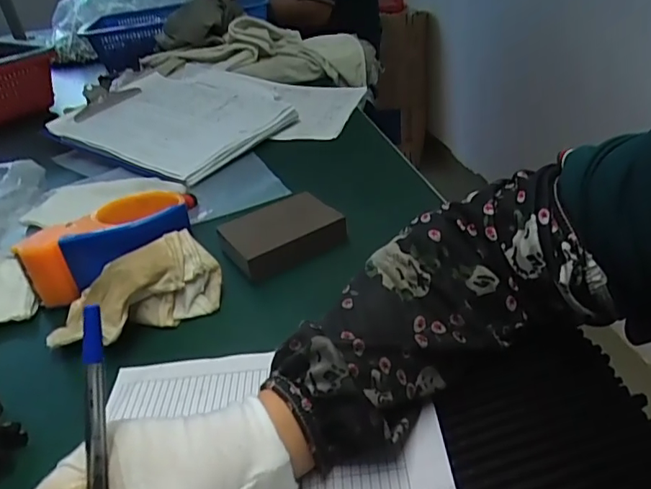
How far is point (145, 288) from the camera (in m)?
0.36
